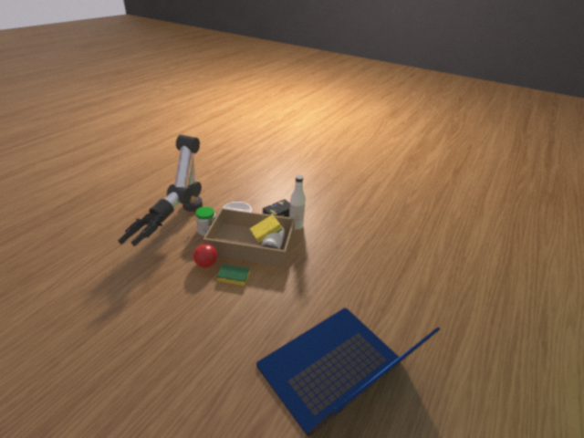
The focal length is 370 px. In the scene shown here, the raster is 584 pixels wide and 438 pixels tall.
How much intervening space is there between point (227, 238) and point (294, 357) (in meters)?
0.578

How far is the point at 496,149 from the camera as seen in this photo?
2250mm

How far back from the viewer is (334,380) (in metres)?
0.991

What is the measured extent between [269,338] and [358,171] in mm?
1118

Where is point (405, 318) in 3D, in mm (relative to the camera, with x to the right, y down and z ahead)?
(362, 315, 1188)

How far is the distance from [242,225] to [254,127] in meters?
1.020

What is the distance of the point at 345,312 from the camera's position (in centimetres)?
117.9

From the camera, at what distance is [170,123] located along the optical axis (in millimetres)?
2332

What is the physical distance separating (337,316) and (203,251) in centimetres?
50.1

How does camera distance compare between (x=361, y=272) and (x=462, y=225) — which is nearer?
(x=361, y=272)

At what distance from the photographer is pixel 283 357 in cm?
104.2

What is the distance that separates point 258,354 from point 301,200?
2.017 ft

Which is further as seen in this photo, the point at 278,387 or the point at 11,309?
the point at 11,309

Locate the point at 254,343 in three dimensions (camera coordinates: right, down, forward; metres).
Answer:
(-0.110, 0.363, 1.087)

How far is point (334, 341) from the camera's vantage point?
1.090 m

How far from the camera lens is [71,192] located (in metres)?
1.672

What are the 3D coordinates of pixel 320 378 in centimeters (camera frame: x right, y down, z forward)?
(7.7, 42.5, 99.6)

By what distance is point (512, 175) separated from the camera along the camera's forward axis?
6.525ft

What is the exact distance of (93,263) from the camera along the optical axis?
4.329ft

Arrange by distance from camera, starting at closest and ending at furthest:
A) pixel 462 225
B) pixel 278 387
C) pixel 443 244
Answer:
1. pixel 278 387
2. pixel 443 244
3. pixel 462 225

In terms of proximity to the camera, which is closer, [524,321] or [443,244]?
[524,321]

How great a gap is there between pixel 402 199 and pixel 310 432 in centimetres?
116.7

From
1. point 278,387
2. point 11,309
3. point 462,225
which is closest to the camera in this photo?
point 278,387
